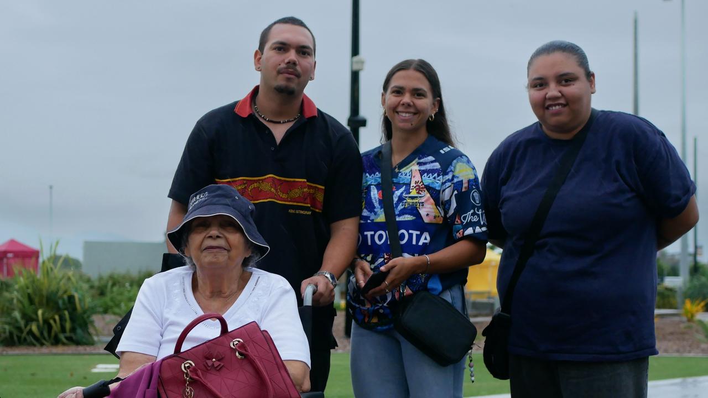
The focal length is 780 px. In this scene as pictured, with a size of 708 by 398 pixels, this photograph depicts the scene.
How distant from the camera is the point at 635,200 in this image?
3.25 meters

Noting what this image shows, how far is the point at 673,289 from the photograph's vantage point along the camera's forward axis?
22797mm

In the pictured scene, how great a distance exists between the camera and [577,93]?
3312 millimetres

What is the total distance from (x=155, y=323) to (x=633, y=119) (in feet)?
7.10

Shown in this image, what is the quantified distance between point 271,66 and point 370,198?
78 centimetres

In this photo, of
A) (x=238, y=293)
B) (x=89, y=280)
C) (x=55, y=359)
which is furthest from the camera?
(x=89, y=280)

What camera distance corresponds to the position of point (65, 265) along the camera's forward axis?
13680 mm

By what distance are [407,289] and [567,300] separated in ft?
2.28

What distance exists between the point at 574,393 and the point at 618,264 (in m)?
0.57

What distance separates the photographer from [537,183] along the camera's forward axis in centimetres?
339

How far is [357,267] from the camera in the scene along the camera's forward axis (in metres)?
3.62

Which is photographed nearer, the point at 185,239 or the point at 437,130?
the point at 185,239

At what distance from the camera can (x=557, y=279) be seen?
3.30 meters

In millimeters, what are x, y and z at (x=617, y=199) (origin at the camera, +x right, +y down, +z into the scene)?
(1086, 3, 3225)

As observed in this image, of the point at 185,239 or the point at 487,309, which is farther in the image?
the point at 487,309

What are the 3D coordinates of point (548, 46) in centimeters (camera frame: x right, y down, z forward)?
(86, -67, 345)

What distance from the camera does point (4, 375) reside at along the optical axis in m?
8.38

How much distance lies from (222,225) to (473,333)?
1.20 meters

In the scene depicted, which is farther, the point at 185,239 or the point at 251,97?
the point at 251,97

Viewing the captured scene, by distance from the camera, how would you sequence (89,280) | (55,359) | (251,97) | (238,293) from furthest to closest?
(89,280)
(55,359)
(251,97)
(238,293)

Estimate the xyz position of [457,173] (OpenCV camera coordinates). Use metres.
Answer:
(0.47, -0.12, 3.55)

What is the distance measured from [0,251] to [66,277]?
9964mm

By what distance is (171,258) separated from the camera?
11.6ft
